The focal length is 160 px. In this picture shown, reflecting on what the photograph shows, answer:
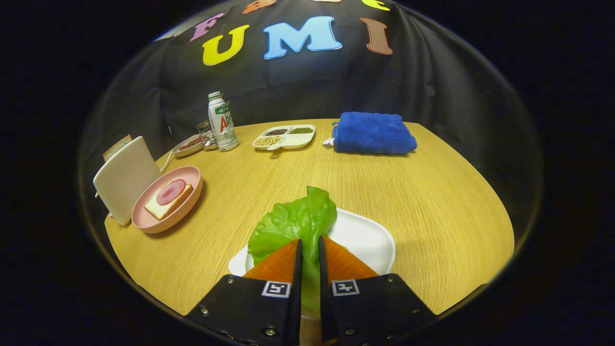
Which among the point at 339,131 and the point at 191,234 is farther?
the point at 339,131

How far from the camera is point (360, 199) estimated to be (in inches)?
8.66

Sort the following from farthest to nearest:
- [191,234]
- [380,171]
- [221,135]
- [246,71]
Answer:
[246,71], [221,135], [380,171], [191,234]

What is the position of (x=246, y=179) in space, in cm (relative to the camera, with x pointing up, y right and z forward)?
(0.1, -12.7, 28.8)

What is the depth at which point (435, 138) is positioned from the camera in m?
0.41

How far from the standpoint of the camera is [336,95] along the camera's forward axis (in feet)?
1.91

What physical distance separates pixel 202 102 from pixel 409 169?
0.99m

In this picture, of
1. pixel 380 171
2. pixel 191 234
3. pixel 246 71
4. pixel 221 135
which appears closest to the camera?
pixel 191 234

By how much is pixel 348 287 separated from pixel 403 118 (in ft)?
2.60

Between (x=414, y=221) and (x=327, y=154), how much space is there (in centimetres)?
23.8

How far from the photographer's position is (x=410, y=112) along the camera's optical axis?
1.901ft

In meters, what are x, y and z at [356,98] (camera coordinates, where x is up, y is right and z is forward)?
(0.401, 0.195, 0.581)

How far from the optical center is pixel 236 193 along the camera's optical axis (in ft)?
0.82

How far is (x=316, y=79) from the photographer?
0.54m

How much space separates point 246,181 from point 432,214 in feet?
1.05

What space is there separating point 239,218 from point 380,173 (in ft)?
0.81

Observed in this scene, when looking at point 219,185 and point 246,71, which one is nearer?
point 219,185

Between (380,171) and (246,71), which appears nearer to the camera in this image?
(380,171)

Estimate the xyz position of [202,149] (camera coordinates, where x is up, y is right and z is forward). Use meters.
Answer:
(0.128, -0.404, 0.474)

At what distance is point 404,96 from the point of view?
53.5cm

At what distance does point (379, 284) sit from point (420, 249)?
0.12 metres

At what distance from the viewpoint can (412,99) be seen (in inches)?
21.11

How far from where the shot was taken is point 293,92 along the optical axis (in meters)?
0.59
